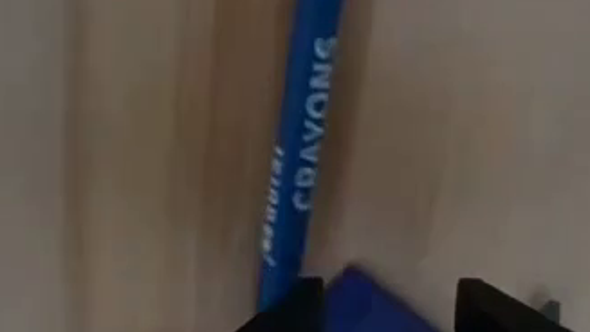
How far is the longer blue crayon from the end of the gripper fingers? 4 centimeters.
